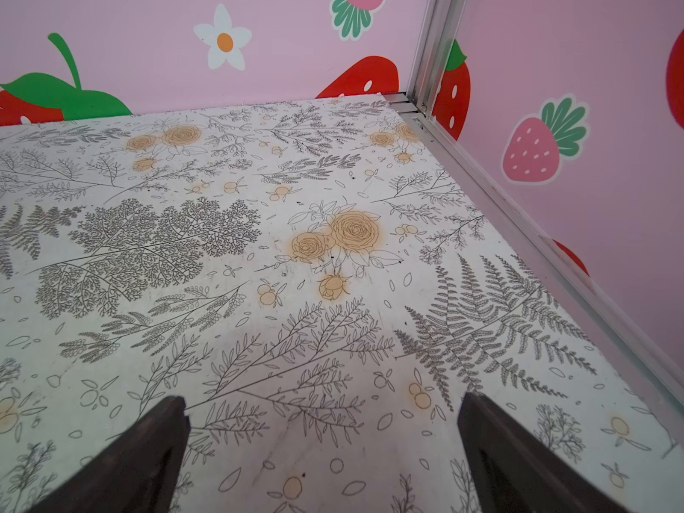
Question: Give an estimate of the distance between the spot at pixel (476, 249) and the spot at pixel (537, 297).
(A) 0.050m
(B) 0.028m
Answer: (A)

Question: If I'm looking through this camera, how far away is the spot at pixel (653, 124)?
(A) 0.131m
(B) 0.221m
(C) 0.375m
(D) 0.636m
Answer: (B)

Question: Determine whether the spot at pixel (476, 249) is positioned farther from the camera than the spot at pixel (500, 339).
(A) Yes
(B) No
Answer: (A)

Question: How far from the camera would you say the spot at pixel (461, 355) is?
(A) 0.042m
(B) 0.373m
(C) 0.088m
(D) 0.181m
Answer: (D)

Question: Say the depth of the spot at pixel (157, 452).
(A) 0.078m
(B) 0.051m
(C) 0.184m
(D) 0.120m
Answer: (A)

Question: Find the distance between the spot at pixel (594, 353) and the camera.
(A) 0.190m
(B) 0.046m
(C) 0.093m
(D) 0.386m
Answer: (A)

